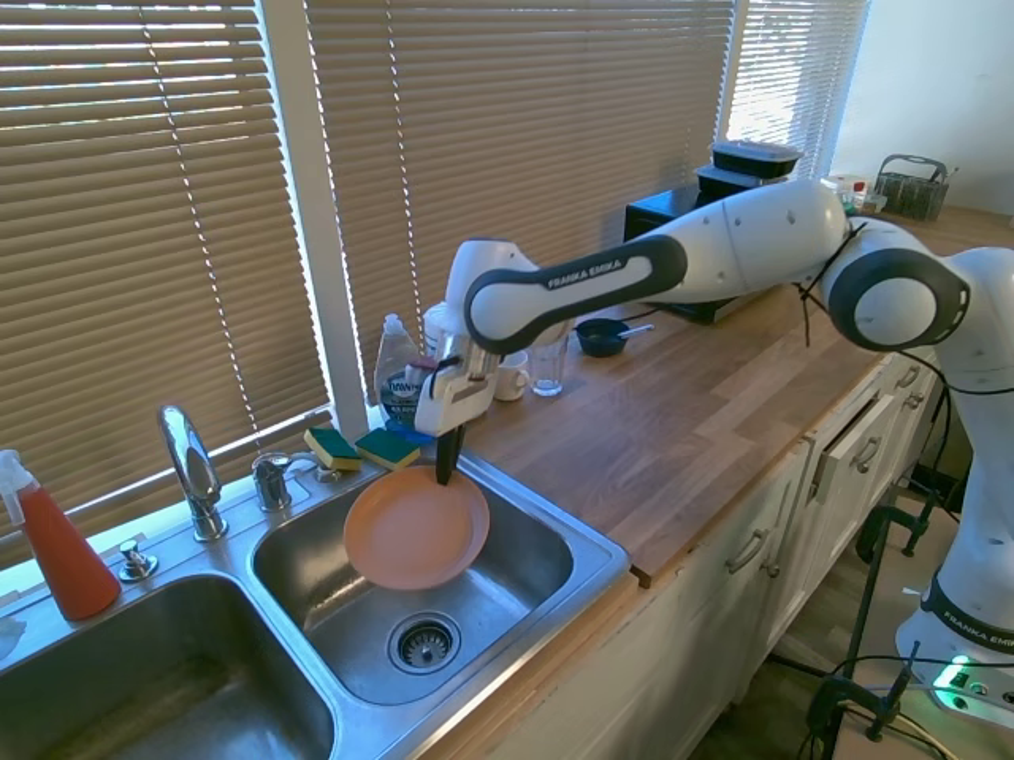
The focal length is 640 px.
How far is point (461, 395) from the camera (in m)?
0.872
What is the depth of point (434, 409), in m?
0.812
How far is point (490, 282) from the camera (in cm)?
73.9
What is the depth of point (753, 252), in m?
0.680
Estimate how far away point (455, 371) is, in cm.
85.9
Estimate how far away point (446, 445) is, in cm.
90.7
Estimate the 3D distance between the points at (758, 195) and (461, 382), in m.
0.423
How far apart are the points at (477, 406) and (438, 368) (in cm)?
14.8
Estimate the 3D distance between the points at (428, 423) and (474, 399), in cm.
11.8
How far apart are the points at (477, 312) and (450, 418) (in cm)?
17.5
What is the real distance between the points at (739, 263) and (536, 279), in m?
0.221
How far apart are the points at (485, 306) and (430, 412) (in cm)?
16.8
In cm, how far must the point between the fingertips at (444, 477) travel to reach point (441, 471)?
1.5
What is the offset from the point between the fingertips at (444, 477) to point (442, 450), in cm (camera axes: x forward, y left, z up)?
-2.3, 0.0, 4.2
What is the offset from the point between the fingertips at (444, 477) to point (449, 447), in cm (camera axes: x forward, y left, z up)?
-2.9, -1.0, 4.7
